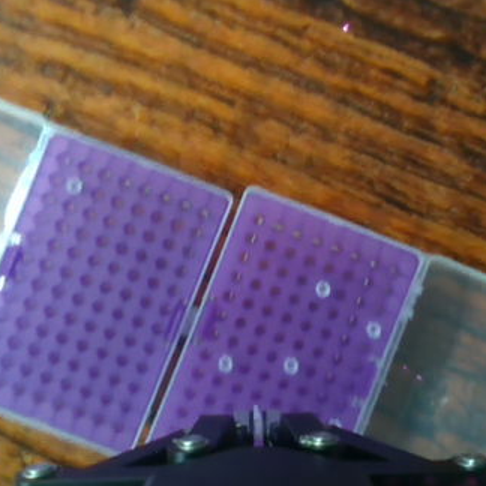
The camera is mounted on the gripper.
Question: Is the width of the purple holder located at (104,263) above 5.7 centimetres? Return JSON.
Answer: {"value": true}

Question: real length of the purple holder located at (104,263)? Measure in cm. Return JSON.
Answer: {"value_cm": 11.8}

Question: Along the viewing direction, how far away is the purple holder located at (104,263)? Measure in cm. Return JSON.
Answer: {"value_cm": 28.4}

